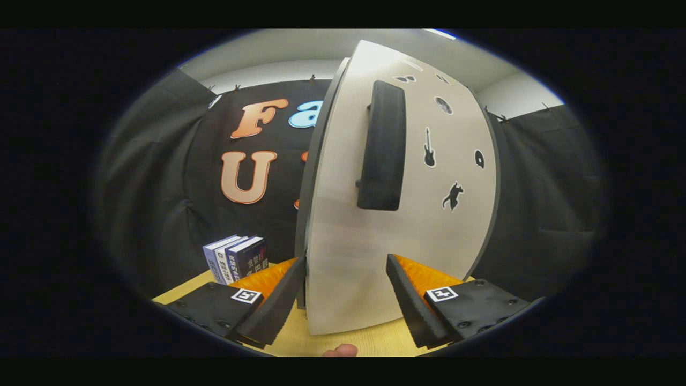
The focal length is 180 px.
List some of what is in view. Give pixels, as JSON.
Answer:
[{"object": "pale wooden table", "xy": [364, 343]}, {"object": "light grey cabinet door", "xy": [429, 230]}, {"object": "long black vertical handle", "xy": [382, 145]}]

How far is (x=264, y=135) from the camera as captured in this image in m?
0.75

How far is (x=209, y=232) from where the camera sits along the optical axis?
75.6 centimetres

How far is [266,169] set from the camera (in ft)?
2.43

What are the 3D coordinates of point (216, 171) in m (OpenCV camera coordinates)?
(-0.699, -0.174, 0.746)

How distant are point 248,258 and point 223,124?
888mm

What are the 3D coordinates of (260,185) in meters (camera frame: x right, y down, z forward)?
(-0.398, -0.078, 0.745)

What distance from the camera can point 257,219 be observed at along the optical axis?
756 mm

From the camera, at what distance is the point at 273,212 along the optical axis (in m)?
0.75

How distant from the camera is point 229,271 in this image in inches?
14.11

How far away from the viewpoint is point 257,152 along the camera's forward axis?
29.15 inches

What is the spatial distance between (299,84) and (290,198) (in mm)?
771

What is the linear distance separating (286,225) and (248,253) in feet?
1.08

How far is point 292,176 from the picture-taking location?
2.427 ft

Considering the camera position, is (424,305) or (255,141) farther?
(255,141)

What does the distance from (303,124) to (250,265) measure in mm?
717

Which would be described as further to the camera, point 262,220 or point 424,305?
point 262,220
